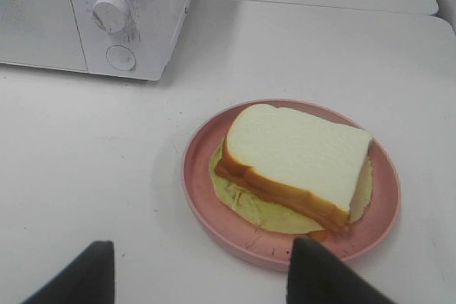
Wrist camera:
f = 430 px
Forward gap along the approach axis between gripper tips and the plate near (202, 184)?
About 0.29 meters.
